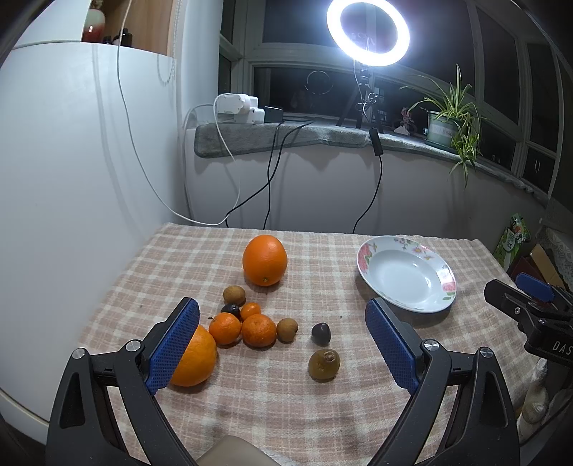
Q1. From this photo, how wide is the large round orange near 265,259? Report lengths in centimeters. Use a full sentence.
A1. The large round orange near 265,259 measures 6.2 cm across.

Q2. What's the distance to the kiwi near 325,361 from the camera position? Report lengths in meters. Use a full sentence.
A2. The camera sees the kiwi near 325,361 at a depth of 0.187 m.

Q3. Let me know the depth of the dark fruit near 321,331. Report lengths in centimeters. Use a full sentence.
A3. The range from the camera to the dark fruit near 321,331 is 23.0 cm.

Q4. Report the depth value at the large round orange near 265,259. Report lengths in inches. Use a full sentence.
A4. The large round orange near 265,259 has a depth from the camera of 11.3 in.

